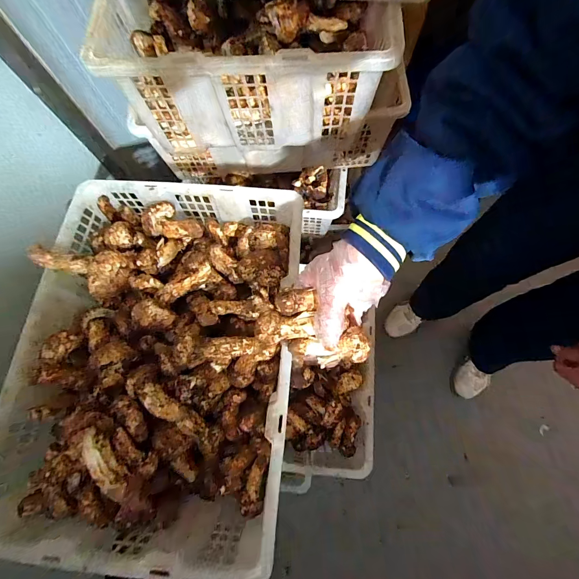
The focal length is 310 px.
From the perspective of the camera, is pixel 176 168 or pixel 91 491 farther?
pixel 176 168

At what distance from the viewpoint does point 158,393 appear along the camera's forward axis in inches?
15.63

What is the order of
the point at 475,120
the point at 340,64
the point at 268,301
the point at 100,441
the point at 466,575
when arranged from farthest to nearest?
1. the point at 466,575
2. the point at 268,301
3. the point at 100,441
4. the point at 340,64
5. the point at 475,120

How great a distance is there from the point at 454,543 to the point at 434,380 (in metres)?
0.929

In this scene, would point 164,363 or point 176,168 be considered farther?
point 176,168

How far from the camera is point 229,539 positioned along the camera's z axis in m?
0.391

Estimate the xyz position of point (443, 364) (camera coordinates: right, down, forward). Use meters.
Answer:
(0.478, 0.230, 0.967)

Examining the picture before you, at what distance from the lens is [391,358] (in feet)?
3.267

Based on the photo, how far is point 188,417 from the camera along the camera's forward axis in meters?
0.407

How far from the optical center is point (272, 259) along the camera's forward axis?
0.445m

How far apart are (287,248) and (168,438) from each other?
0.305 m

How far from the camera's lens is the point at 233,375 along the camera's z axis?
1.396 ft

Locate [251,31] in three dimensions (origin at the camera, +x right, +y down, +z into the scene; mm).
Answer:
(-53, -360, 421)

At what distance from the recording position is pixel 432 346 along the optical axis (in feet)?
3.228

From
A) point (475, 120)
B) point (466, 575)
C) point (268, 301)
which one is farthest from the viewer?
point (466, 575)

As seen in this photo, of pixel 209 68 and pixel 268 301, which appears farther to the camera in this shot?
pixel 268 301

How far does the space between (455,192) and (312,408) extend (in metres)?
0.440

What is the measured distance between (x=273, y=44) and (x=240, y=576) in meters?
0.614

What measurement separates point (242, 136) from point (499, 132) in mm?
327

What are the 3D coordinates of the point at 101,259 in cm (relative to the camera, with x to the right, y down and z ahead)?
(-24.9, -4.0, 41.5)

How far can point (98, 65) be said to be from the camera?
1.071ft

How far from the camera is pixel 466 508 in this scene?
1.450 metres

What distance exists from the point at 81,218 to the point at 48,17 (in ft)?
1.276
